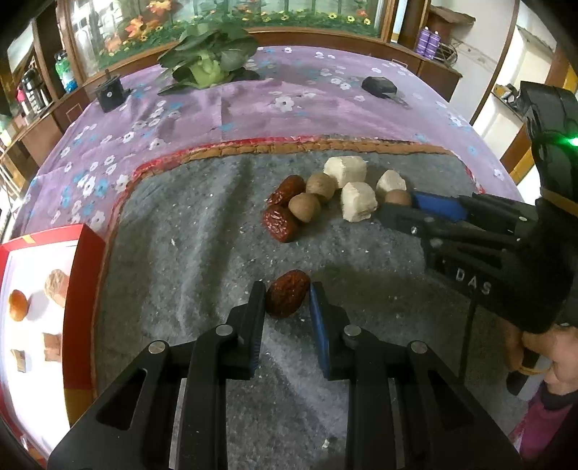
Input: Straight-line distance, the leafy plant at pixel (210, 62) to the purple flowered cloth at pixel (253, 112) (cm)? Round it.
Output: 13 cm.
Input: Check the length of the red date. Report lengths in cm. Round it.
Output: 3 cm.
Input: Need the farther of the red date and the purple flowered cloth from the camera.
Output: The purple flowered cloth.
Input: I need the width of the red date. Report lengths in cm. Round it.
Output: 2 cm.
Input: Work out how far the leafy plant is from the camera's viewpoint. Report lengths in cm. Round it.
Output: 24 cm.
